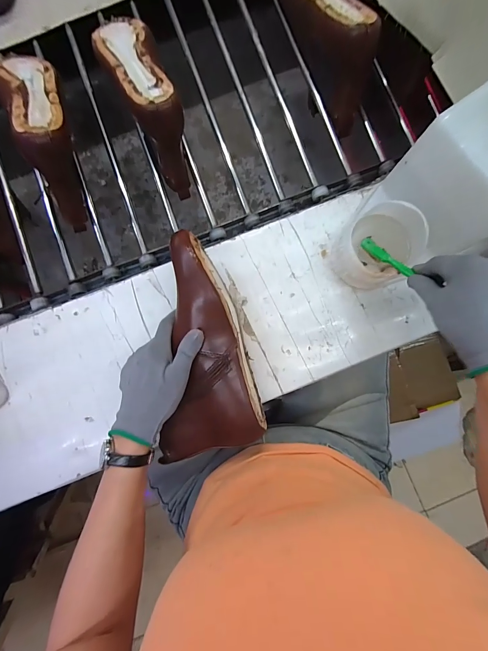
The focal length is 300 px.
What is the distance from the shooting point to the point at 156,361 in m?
0.333

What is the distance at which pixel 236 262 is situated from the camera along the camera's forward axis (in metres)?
0.434

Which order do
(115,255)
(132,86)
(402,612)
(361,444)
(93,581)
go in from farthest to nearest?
1. (115,255)
2. (361,444)
3. (132,86)
4. (93,581)
5. (402,612)

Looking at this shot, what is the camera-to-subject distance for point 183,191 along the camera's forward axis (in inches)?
19.43

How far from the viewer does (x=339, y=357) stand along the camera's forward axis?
423 mm

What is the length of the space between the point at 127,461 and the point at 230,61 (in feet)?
2.039

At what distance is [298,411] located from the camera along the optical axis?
1.681 feet

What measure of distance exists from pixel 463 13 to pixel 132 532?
0.695 metres

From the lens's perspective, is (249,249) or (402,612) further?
(249,249)

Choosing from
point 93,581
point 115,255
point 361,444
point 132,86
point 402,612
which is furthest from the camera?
point 115,255

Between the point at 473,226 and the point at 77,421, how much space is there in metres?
0.533

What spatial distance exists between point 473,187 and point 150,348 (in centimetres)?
37.5

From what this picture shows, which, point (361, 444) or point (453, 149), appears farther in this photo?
point (361, 444)

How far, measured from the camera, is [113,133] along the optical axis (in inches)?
25.89

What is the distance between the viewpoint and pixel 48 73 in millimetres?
434

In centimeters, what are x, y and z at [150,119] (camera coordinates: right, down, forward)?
(-12.5, -27.4, 40.3)

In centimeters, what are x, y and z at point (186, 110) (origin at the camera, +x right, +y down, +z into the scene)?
(-13.2, -49.8, 70.1)

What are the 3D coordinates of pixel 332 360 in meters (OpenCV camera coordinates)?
(0.124, 0.049, 0.422)

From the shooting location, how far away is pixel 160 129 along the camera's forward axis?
1.357 feet

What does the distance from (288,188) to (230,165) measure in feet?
0.664

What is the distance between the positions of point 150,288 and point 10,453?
292 mm

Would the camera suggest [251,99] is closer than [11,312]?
No

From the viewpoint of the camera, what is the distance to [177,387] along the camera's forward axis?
32.7 centimetres
